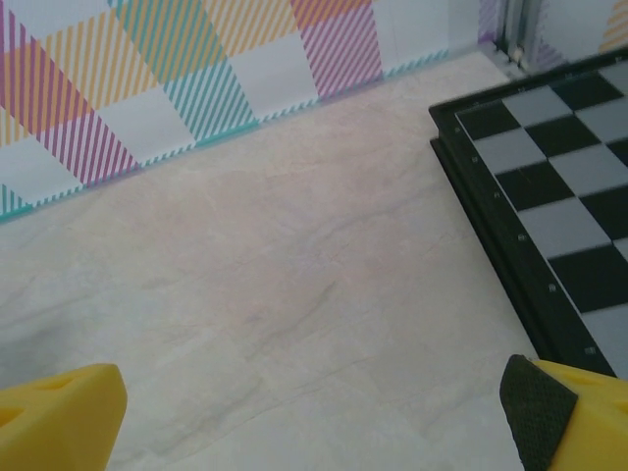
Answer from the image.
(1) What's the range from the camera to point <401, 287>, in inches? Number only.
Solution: 11.9
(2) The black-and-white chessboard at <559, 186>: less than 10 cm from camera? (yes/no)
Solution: no
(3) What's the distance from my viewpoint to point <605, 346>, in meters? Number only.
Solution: 0.204
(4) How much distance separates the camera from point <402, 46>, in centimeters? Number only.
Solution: 47.5
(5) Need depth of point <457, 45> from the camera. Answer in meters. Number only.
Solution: 0.486
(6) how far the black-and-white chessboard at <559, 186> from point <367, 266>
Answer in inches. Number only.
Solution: 5.9
